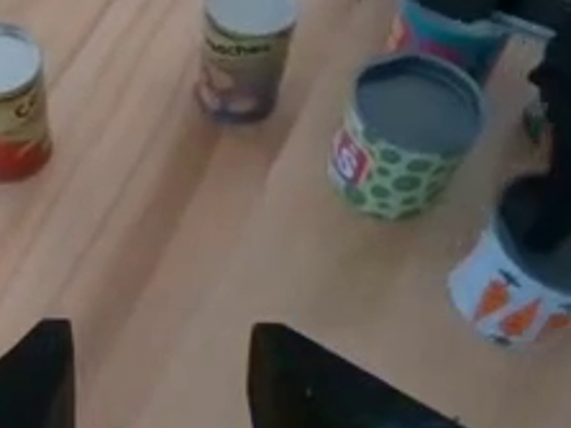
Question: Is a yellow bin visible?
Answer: no

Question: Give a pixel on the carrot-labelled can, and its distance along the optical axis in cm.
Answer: x=546, y=257, 39 centimeters

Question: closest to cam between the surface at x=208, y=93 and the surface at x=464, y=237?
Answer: surface at x=464, y=237

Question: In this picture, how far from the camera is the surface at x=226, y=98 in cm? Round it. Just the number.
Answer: 64

